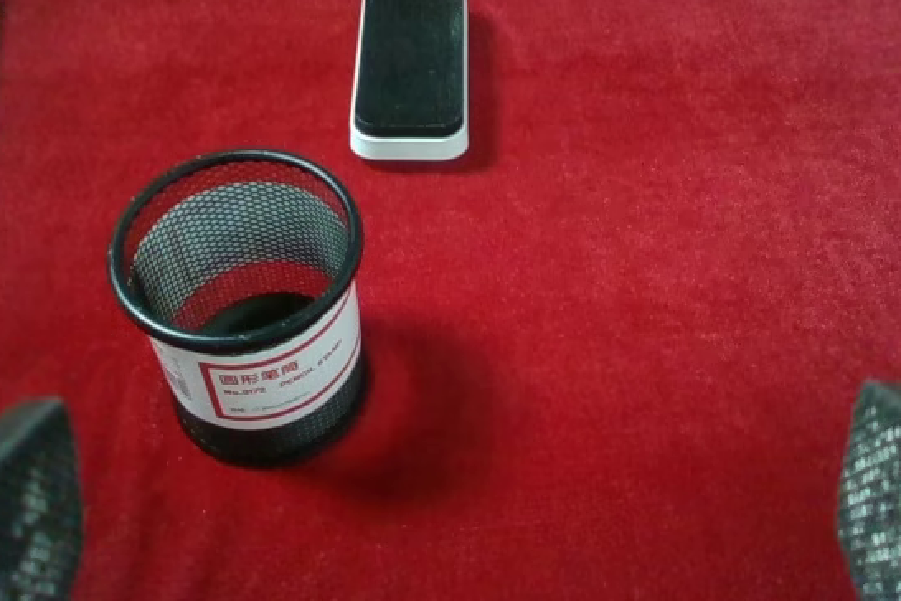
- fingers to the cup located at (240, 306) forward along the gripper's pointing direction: 295 mm.
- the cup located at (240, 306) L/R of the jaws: Left.
